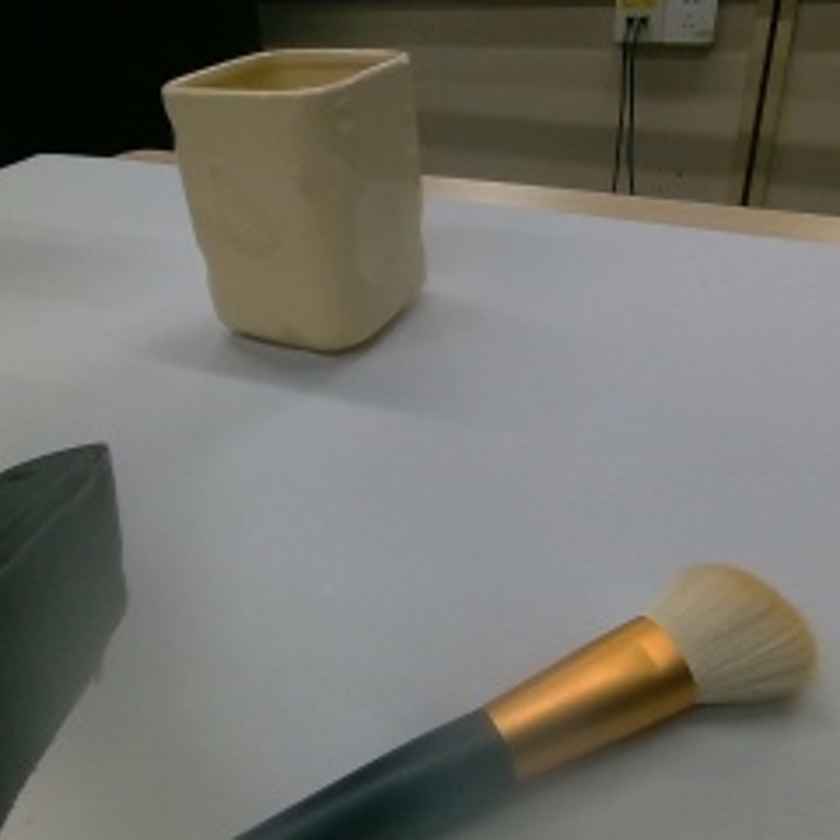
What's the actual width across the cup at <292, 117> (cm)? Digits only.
9.6
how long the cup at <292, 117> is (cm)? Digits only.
13.7
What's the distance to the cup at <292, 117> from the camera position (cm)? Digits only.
26.8
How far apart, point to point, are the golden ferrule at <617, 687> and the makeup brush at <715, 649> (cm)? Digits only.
2.4
